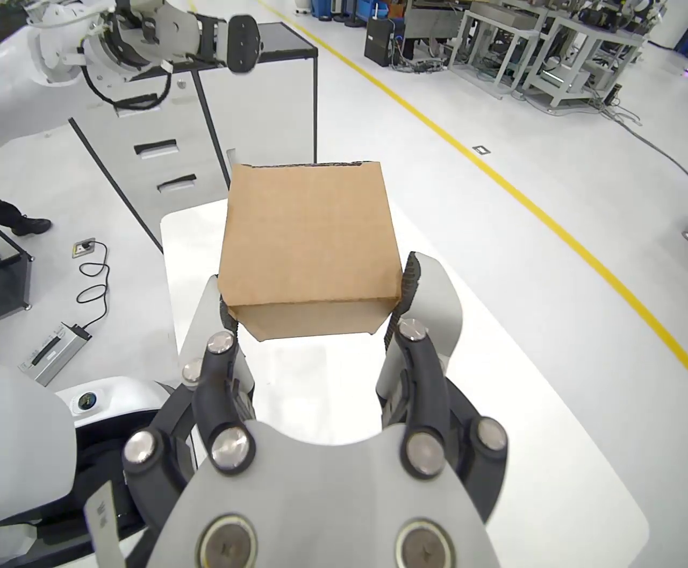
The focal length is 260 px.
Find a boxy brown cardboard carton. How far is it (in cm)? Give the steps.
Position in the image: (312, 261)
Opposite edges: (222, 253), (397, 249)
Size in pixels = sqrt((397 - 222)**2 + (253 - 249)**2) = 175 px
Real size ~ 8.2 cm
Distance from the camera = focal length * real size / size in pixels = 260 * 8.2 / 175 = 12.2 cm
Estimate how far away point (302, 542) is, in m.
0.045
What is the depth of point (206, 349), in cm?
9.2
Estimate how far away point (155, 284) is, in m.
1.348
